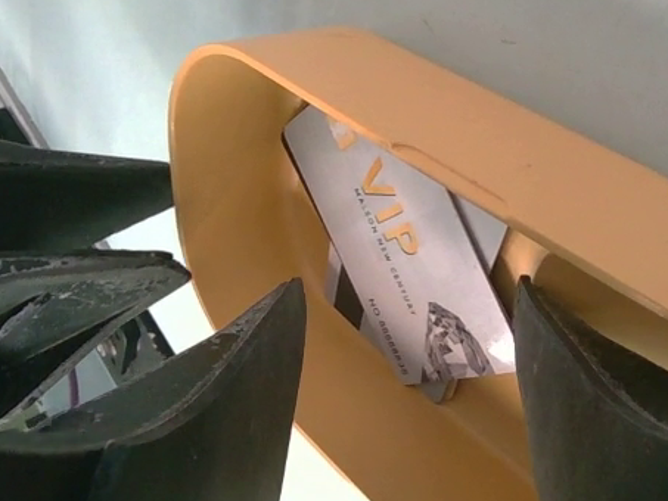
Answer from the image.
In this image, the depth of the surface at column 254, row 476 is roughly 0.105m.
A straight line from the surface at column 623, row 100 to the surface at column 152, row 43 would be 0.202m long.
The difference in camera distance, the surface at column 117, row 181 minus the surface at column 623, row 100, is 0.073m.
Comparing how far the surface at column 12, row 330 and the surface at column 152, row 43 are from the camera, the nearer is the surface at column 12, row 330.
